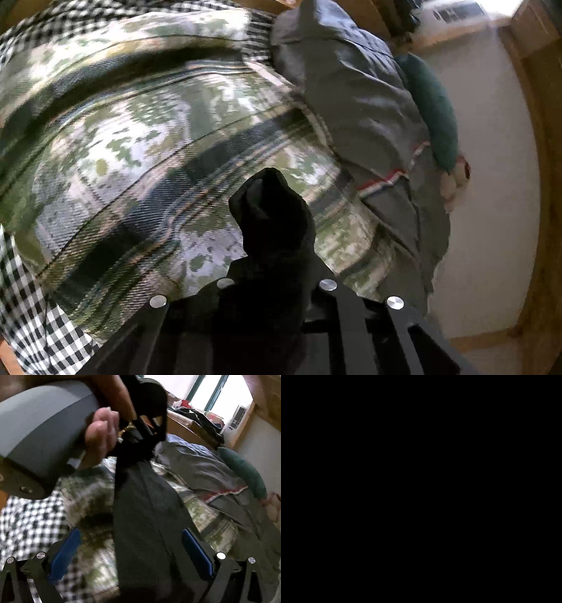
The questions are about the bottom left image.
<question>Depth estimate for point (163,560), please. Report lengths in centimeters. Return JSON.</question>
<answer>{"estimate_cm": 14.7}</answer>
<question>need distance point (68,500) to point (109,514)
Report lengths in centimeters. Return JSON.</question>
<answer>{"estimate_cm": 7.1}</answer>
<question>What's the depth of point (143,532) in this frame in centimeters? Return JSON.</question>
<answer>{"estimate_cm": 16.9}</answer>
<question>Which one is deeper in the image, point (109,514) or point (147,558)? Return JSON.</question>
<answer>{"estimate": "point (109,514)"}</answer>
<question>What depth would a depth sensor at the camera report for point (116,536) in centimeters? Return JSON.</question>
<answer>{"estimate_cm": 15.4}</answer>
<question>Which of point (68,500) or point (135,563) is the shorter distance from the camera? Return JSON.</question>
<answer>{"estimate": "point (135,563)"}</answer>
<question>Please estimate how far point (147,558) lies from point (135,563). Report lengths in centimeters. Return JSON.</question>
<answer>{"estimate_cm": 1.7}</answer>
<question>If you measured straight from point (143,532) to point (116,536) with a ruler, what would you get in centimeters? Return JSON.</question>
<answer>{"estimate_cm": 3.9}</answer>
